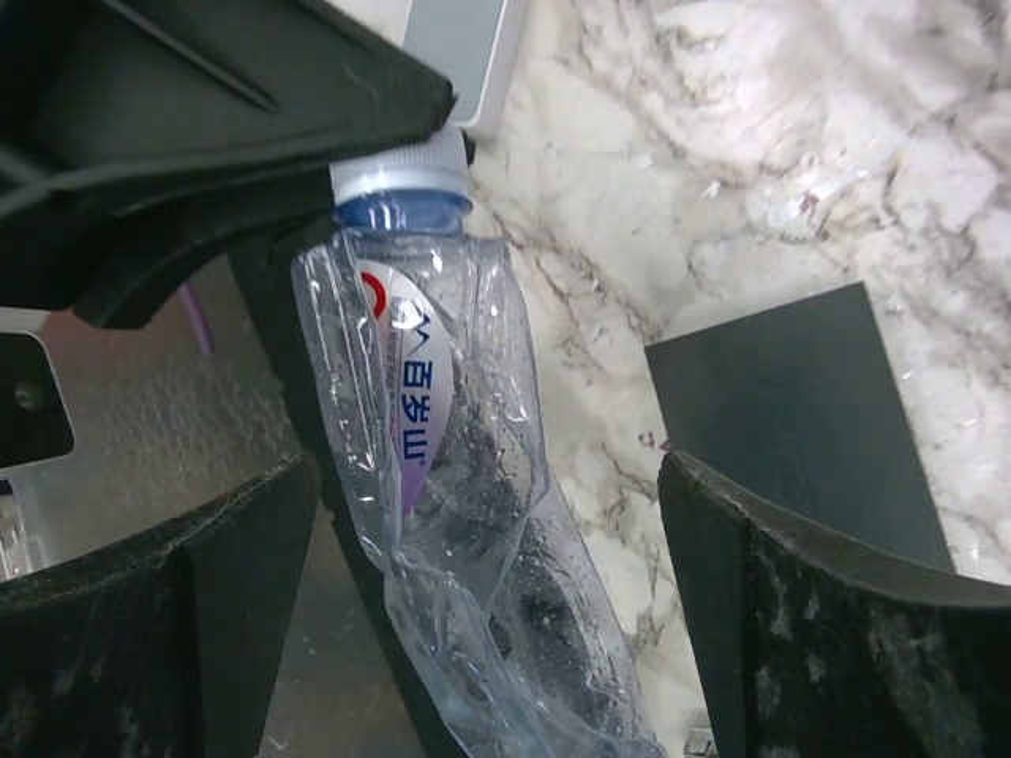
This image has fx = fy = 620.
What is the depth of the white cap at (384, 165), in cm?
13.6
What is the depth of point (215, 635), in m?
0.098
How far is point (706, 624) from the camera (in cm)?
11.2
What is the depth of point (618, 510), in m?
0.336
